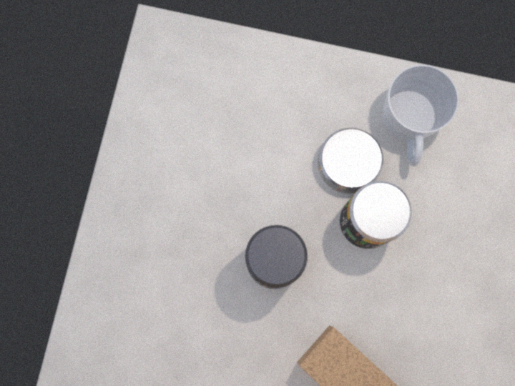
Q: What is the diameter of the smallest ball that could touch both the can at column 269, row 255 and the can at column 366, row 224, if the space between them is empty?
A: 0.062 metres
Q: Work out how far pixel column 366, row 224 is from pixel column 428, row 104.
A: 0.233 metres
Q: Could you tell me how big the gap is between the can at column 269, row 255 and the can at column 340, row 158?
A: 0.089 metres
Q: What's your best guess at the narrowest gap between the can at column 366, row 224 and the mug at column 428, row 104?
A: 0.050 metres
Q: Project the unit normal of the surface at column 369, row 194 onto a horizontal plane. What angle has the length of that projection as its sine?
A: 0 degrees
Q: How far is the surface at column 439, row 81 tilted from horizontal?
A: 85 degrees
